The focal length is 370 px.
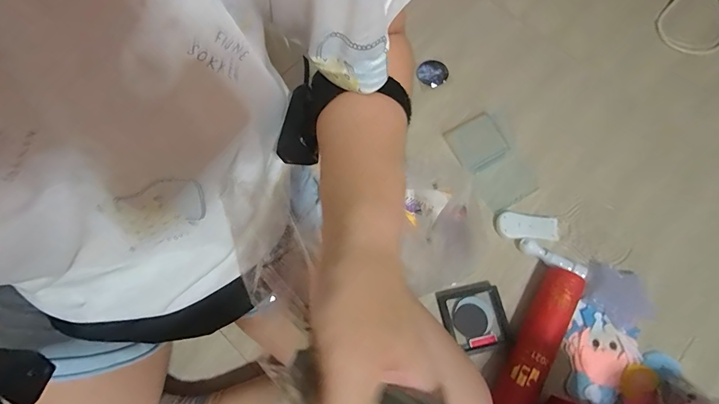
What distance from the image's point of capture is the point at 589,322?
1.867ft

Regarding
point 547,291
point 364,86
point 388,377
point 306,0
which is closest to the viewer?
point 388,377

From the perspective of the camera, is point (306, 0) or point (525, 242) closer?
point (306, 0)

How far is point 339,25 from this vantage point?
23.0 cm

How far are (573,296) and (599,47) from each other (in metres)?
0.520

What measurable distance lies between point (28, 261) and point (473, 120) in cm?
63.8

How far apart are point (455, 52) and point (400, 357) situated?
2.735 ft

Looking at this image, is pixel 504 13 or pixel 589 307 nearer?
pixel 589 307

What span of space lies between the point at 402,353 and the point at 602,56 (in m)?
0.829

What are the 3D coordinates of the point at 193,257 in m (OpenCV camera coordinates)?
(-0.140, 0.047, 0.314)

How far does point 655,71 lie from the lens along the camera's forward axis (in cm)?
73.0

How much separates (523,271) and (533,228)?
0.234ft

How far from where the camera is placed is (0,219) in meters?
0.220

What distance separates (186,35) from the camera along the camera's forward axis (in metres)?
0.166

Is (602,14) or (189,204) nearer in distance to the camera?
(189,204)

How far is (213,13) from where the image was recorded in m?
0.167

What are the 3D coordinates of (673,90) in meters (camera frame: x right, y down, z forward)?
(0.594, -0.212, 0.707)

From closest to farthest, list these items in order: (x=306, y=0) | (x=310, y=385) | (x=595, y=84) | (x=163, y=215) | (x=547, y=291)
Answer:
(x=310, y=385), (x=306, y=0), (x=163, y=215), (x=547, y=291), (x=595, y=84)

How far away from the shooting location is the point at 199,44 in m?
0.172

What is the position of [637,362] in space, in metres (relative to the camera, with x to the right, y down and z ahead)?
(0.412, 0.237, 0.553)

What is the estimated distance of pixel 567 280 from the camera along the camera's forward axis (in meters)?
0.544

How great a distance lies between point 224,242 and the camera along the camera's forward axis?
0.310m

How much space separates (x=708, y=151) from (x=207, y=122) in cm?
84.8
